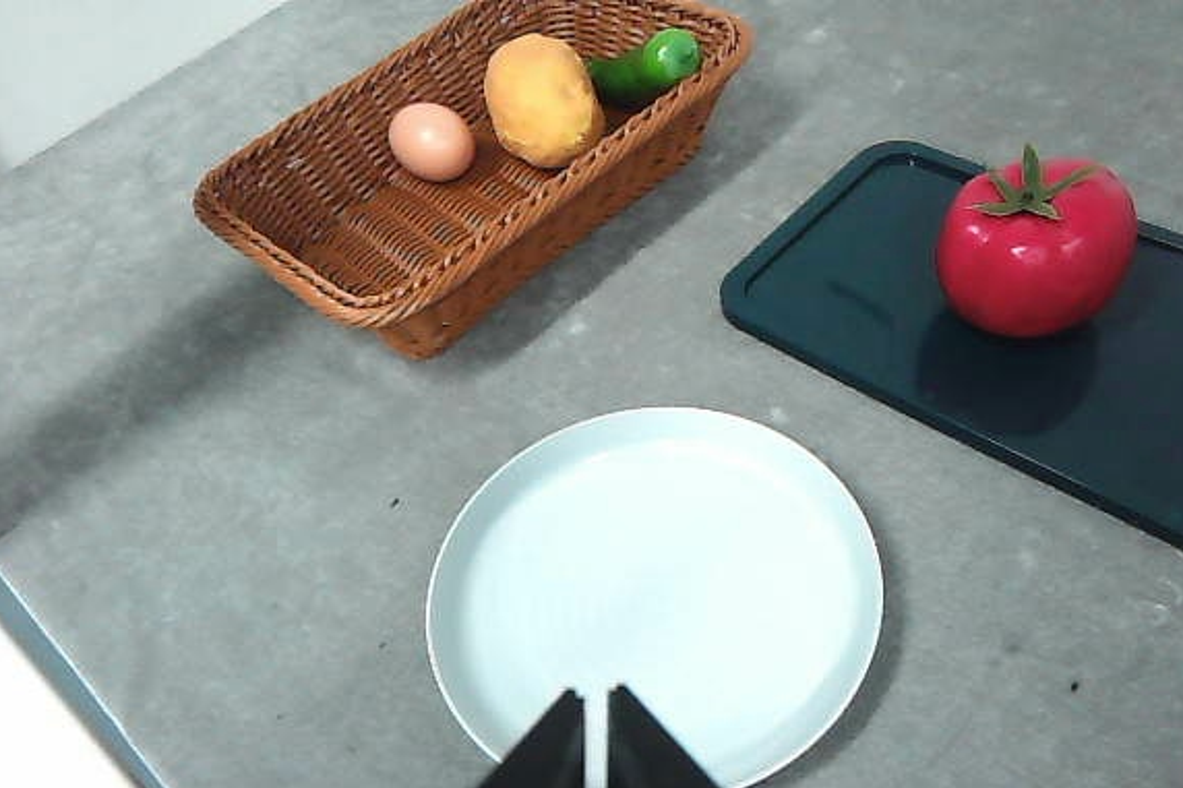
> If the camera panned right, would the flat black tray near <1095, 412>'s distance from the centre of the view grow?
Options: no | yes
no
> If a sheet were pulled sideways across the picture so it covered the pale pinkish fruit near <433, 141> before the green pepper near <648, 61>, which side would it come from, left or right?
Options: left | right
left
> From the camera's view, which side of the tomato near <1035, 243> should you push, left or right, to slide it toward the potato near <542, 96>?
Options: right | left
right
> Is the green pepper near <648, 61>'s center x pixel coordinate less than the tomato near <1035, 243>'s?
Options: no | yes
yes
